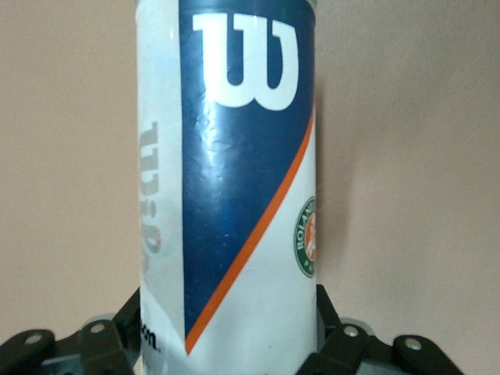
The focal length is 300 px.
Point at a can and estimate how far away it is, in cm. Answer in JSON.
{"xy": [226, 66], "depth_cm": 9.1}
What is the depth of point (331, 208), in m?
0.212
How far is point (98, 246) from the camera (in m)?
0.264
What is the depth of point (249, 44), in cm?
9.1
